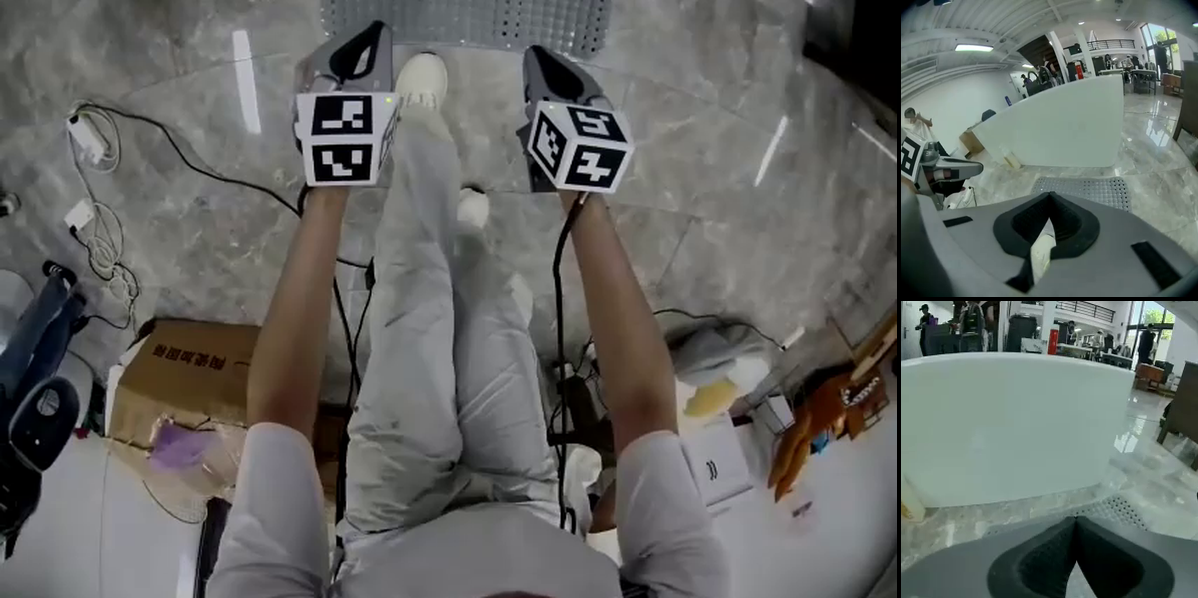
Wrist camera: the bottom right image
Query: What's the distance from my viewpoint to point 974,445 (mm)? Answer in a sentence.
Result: Point 974,445 sits 475 millimetres from the camera.
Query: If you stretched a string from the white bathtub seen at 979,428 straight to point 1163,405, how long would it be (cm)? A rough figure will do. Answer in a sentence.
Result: The white bathtub seen at 979,428 and point 1163,405 are 338 centimetres apart.
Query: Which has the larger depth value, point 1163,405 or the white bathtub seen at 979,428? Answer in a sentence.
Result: When point 1163,405 and the white bathtub seen at 979,428 are compared by camera distance, the farther is point 1163,405.
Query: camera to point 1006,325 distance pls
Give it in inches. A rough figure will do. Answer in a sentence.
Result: The distance between the lens and point 1006,325 is 102 inches.
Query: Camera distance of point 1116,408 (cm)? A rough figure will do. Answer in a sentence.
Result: Along the camera's viewing axis, point 1116,408 is 53 centimetres out.
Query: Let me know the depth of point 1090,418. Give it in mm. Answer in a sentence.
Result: Point 1090,418 appears at a camera distance of 519 millimetres.
